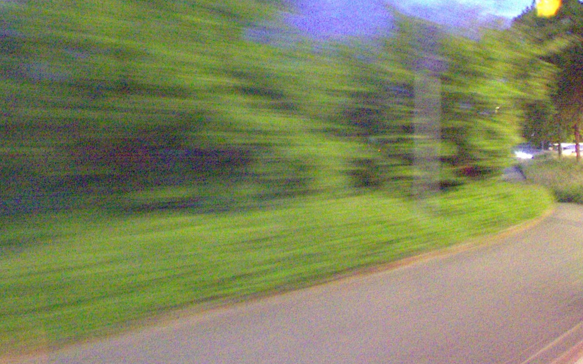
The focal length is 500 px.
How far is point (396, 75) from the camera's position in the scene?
7.55 m

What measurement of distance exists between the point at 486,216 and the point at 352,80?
292cm

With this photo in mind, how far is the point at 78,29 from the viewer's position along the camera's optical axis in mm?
4224

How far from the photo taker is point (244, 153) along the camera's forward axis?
5779 millimetres

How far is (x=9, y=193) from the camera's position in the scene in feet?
17.6

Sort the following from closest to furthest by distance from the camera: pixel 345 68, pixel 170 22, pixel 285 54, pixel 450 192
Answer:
1. pixel 170 22
2. pixel 285 54
3. pixel 345 68
4. pixel 450 192

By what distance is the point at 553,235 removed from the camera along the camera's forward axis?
25.5ft

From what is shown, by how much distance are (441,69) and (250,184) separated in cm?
391

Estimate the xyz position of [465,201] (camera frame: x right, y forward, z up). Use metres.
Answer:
(2.77, 7.84, -0.30)

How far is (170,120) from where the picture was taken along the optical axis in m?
4.94

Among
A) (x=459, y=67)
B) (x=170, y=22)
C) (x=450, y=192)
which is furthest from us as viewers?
(x=450, y=192)

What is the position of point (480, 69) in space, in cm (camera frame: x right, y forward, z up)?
(310, 794, 178)

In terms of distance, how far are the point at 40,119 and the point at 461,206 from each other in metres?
5.85

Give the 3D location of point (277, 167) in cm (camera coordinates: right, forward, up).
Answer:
(-16, 556, 17)

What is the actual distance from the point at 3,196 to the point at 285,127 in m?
3.07

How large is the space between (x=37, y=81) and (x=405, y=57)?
5801mm

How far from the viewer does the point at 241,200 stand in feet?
18.5

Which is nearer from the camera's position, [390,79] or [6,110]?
[6,110]

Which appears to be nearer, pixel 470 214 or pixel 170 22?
pixel 170 22

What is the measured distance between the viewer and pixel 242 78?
5417 mm

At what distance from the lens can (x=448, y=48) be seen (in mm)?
7460

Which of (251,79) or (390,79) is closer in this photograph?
(251,79)

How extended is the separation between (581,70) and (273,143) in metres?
17.1
